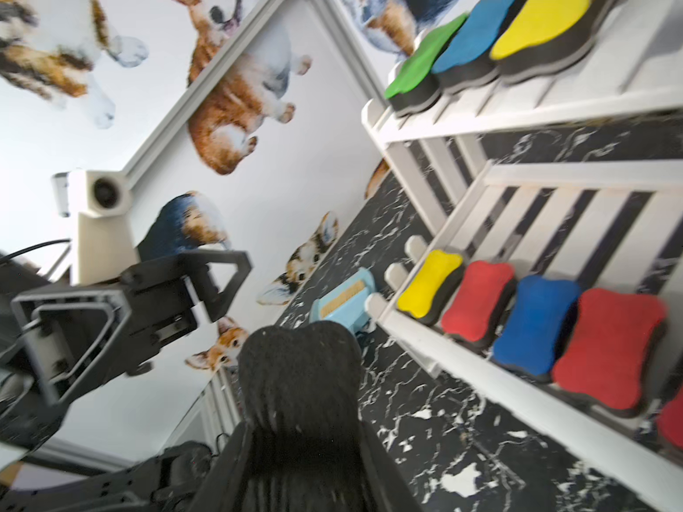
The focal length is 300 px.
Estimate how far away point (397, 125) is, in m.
0.236
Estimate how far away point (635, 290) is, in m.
0.205
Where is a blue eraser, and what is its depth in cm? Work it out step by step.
Pixel: (525, 345)
Edge pixels: (517, 370), (552, 280)
Apparent size = √((552 - 517)² + (370 - 280)²) = 97 px
Physical size ≈ 7.0 cm
Distance from the camera = focal length · physical size / apparent size = 300 · 7.0 / 97 = 21.6 cm
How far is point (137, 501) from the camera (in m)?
0.384
